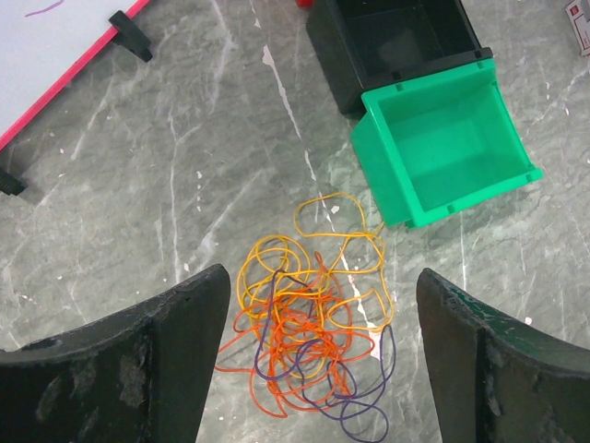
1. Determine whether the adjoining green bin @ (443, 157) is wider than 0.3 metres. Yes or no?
no
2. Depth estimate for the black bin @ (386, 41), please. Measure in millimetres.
430 millimetres
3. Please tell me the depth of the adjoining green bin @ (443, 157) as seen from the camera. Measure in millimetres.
428 millimetres
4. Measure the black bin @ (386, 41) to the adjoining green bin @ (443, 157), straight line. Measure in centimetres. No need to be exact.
14 centimetres
